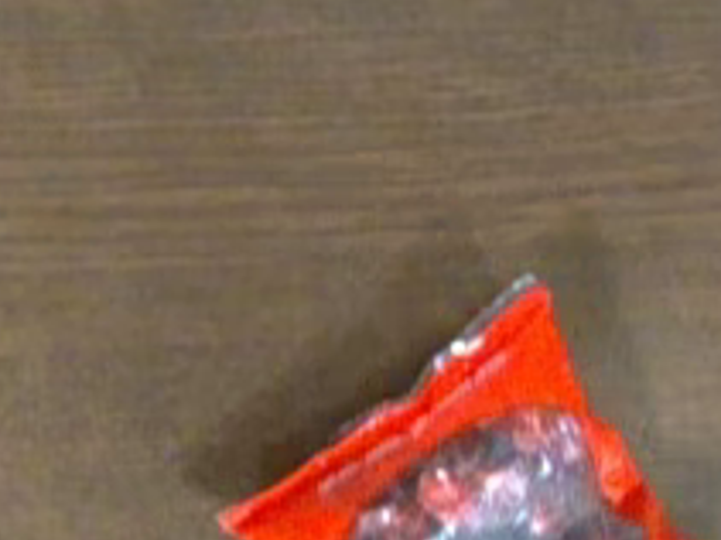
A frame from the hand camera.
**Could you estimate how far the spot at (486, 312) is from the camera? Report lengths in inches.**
13.6 inches

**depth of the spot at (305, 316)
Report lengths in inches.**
13.5 inches

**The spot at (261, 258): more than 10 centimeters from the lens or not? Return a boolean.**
true

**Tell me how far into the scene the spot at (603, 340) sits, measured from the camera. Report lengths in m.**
0.348 meters

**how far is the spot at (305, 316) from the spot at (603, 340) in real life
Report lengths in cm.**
9.3 centimeters

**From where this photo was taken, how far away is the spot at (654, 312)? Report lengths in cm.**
35.0 centimeters

